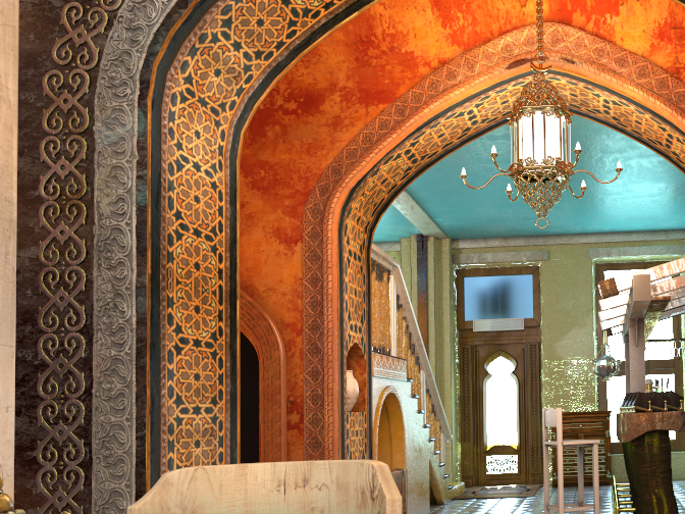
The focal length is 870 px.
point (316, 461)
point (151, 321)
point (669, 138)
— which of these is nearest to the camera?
point (316, 461)

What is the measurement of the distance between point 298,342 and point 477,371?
26.3ft

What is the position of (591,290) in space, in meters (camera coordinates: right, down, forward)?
(4.28, 0.52, 14.96)

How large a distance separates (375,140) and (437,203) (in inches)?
203

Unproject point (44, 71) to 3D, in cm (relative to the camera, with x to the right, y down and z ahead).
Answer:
(-150, -93, 534)

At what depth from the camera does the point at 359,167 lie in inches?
319

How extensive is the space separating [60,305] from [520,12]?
4.64 meters

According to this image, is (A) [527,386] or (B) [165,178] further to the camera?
(A) [527,386]

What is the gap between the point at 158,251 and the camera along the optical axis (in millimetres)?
5114

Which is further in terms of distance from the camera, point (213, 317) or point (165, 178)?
point (213, 317)

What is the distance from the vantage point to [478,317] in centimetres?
1561

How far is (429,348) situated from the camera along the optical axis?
15.0m

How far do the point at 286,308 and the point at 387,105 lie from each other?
2.01 m

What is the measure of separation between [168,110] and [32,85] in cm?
66

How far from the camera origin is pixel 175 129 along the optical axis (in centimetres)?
542

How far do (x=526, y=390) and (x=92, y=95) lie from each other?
37.1 ft

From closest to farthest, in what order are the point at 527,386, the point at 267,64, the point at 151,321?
the point at 151,321
the point at 267,64
the point at 527,386

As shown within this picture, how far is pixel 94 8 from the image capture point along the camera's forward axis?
5304mm

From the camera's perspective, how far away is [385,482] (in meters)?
2.06

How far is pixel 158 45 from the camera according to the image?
5180 millimetres

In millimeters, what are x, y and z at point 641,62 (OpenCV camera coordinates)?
(2562, -1754, 7584)

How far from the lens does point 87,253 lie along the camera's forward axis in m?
5.09

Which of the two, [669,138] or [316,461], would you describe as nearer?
[316,461]
